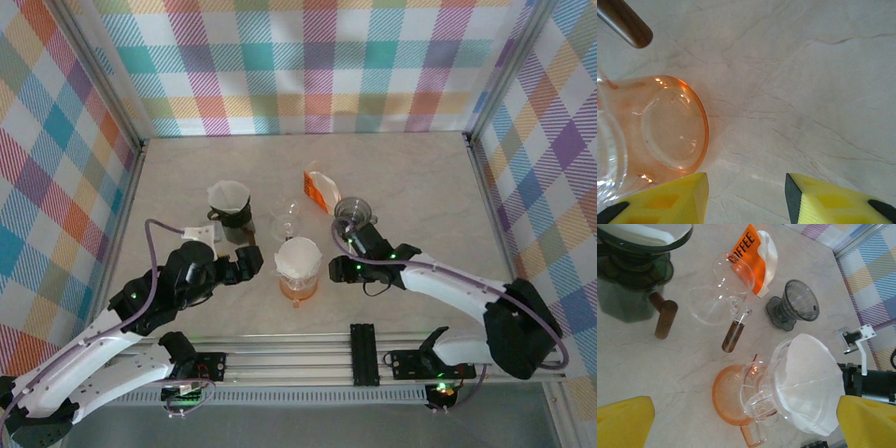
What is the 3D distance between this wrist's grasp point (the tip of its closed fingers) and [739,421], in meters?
0.250

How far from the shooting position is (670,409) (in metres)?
0.273

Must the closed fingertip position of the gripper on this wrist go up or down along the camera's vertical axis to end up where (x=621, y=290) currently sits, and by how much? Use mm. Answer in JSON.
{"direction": "up", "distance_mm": 90}

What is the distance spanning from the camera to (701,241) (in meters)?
0.428

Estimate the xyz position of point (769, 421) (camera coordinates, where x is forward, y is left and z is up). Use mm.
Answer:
(350, -50, -163)

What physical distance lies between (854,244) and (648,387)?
3.048 ft

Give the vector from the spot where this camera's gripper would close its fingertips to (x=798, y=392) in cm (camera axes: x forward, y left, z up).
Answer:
(7.8, -5.0, -1.7)

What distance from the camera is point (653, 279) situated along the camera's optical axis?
8.96 inches

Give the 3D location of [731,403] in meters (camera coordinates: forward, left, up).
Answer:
(0.323, 0.023, -0.118)

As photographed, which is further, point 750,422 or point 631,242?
point 750,422

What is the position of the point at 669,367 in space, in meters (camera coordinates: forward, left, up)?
(0.294, 0.119, -0.050)

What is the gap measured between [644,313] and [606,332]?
5.9 cm

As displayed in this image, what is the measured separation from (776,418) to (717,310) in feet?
0.809

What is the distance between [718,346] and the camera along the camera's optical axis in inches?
13.91

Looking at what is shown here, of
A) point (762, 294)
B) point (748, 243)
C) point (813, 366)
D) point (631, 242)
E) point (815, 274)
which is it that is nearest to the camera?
point (631, 242)

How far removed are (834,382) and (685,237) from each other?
0.211m

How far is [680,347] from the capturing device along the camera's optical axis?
0.315m

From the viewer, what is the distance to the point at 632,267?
21.4 centimetres

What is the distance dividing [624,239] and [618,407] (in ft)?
0.457

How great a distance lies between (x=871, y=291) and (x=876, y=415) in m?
0.848

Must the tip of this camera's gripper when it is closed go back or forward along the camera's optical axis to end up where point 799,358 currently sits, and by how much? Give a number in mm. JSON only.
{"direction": "forward", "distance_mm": 95}

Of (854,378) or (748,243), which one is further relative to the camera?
(748,243)

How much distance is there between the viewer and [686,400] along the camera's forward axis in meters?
0.289

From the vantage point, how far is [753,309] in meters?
0.436

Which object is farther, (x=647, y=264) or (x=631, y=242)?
(x=647, y=264)

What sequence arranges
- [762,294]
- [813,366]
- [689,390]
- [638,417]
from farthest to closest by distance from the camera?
[762,294] > [689,390] > [813,366] > [638,417]

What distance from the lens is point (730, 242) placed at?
479 millimetres
